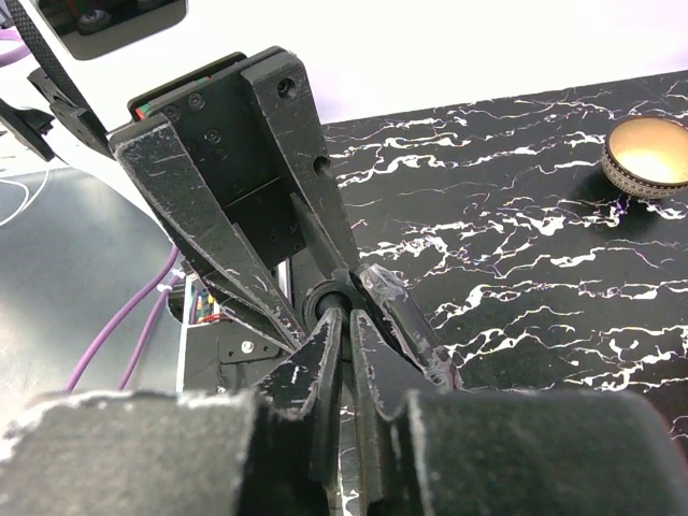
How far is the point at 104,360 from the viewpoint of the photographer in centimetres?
48.7

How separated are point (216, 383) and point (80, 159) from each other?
0.908ft

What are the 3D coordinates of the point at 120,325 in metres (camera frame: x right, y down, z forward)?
(-0.276, 0.076, 0.507)

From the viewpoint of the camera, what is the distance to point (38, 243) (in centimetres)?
58.3

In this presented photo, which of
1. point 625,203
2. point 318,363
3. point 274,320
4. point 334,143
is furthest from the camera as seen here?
point 334,143

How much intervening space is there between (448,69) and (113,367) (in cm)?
61.1

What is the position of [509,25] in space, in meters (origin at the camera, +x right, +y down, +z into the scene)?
(0.226, -0.333, 0.585)

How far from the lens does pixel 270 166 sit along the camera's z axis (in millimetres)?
186

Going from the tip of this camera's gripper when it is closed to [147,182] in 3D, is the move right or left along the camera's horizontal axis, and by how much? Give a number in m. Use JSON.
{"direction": "left", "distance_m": 0.067}

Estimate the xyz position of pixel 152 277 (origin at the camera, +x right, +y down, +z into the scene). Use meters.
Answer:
(-0.250, 0.019, 0.534)

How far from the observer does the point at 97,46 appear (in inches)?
5.42

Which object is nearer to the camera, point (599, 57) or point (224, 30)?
point (224, 30)

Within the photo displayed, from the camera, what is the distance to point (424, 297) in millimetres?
491

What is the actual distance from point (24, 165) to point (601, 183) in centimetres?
85.0

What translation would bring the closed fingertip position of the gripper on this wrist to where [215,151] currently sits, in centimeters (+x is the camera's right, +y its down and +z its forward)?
(-5.1, -6.4, 1.9)

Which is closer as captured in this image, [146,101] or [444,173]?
[146,101]

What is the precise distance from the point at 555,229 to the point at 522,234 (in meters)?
0.041

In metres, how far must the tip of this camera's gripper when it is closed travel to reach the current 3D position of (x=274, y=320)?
0.032

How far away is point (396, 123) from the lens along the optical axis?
634 mm

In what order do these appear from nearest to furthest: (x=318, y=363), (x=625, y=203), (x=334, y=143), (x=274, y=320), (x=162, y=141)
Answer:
(x=318, y=363) → (x=162, y=141) → (x=274, y=320) → (x=625, y=203) → (x=334, y=143)

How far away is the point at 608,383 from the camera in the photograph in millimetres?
426

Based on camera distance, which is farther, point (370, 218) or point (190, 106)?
point (370, 218)

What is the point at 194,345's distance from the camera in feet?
1.583

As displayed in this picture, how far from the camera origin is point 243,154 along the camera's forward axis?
0.575 feet

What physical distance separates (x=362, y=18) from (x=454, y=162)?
22.8cm

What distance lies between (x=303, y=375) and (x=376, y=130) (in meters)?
0.584

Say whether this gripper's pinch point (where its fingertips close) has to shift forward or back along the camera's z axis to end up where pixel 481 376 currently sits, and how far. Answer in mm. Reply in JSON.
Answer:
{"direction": "forward", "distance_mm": 291}
